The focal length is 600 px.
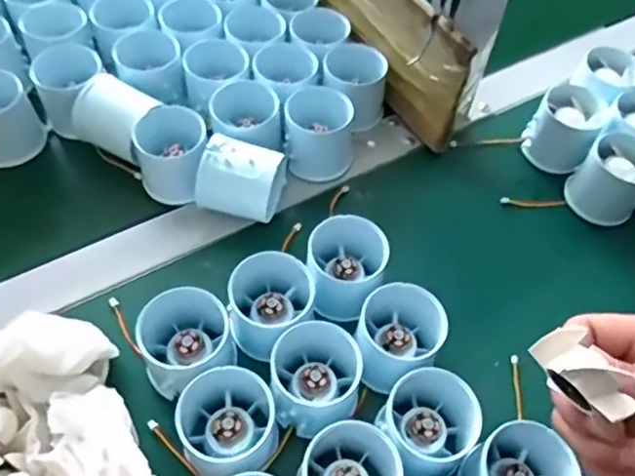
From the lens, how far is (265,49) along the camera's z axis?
497mm

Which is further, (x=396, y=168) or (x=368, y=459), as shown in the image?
(x=396, y=168)

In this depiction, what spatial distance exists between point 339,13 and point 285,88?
105mm

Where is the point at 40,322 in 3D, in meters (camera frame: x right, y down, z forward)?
(-0.168, 0.051, 0.369)

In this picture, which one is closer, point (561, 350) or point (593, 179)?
point (561, 350)

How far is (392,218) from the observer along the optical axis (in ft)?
1.577

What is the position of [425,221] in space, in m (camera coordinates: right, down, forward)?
(0.087, -0.013, 0.479)

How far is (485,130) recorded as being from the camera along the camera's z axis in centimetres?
52.1

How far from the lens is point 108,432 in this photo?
32.2 cm

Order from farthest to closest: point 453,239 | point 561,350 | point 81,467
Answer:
point 453,239 > point 81,467 > point 561,350

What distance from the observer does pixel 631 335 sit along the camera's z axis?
28.0cm

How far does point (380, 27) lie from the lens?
48.5cm

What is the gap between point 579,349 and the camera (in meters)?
0.249

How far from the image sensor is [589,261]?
47.1 centimetres

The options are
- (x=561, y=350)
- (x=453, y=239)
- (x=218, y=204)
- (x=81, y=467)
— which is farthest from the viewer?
(x=453, y=239)

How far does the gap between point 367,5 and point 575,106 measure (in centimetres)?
19.2

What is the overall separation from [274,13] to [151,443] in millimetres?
365

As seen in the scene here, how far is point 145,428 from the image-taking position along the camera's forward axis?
0.359 m

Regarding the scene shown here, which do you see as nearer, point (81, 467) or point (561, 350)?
point (561, 350)

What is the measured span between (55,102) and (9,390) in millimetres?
230

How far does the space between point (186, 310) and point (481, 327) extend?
0.744ft

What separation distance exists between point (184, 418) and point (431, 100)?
295 mm

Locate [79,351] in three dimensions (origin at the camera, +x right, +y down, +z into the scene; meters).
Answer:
(-0.136, 0.065, 0.347)
